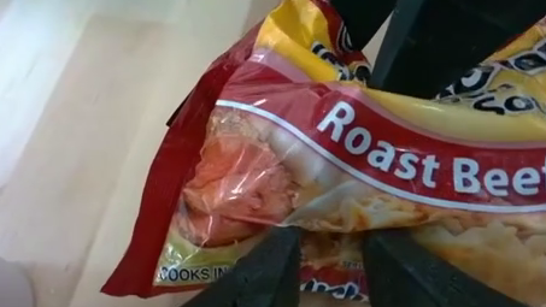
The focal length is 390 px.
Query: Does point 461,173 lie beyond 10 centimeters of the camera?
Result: No
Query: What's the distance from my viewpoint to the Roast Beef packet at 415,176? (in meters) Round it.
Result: 0.09 meters
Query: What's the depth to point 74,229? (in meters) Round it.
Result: 0.15 meters
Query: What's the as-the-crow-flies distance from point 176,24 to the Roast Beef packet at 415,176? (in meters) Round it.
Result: 0.15 meters
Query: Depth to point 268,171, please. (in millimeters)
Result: 93 millimeters
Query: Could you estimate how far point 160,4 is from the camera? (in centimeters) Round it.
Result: 20 centimeters
